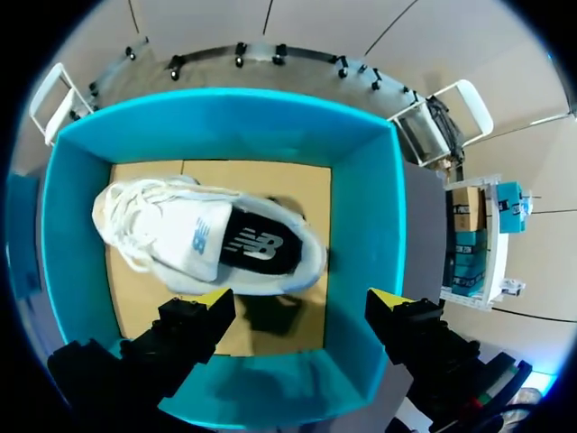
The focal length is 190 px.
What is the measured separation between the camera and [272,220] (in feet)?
0.655

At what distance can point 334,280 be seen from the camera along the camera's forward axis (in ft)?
0.808

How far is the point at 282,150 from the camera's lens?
0.209 meters

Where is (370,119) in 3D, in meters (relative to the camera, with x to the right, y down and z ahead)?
(0.058, -0.087, 0.136)

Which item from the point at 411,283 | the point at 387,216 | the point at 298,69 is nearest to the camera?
the point at 387,216

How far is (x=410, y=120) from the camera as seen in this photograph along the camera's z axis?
1.371 meters

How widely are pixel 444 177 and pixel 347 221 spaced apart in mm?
354

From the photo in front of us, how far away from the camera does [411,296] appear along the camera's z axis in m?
0.317

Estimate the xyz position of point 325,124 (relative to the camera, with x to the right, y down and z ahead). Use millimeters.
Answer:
(21, -85, 149)

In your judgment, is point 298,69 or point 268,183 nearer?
point 268,183

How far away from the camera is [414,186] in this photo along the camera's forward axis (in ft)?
1.077

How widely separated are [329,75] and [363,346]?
1.666m

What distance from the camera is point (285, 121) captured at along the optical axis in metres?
0.146

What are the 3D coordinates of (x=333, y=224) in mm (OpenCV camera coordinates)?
(44, 3, 258)

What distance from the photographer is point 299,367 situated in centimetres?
20.8

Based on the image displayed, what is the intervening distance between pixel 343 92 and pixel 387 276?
4.968 ft

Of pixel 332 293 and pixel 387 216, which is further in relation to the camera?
pixel 332 293

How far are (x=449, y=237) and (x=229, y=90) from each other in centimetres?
141.9

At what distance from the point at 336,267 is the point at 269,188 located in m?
0.137

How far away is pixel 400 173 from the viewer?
0.461ft

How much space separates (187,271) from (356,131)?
0.188m

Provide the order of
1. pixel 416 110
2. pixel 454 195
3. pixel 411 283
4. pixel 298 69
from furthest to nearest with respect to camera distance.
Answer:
pixel 416 110, pixel 298 69, pixel 454 195, pixel 411 283

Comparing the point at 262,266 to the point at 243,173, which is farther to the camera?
the point at 243,173
